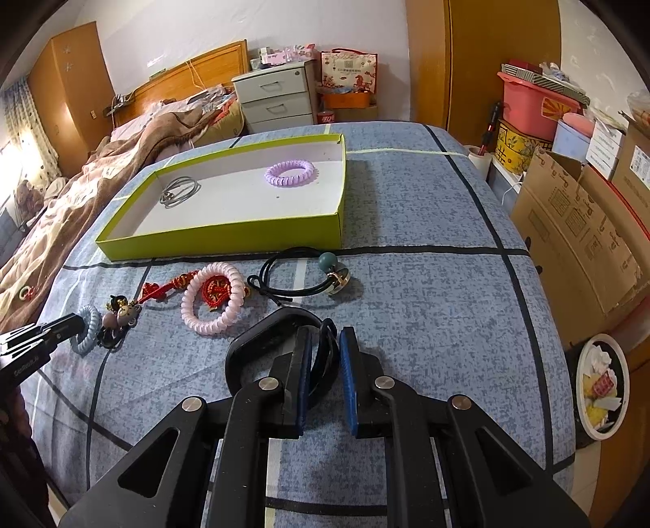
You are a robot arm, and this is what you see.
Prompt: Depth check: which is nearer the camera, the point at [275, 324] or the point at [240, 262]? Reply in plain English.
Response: The point at [275, 324], I think.

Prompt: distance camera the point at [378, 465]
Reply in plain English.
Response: About 9.1cm from the camera.

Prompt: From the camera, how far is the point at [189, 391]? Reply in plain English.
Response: Estimated at 12.4cm.

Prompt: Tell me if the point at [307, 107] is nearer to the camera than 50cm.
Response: nope

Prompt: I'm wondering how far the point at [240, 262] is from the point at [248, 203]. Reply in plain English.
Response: The distance is about 7.7cm.

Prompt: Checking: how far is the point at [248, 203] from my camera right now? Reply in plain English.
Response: 23.1cm from the camera.

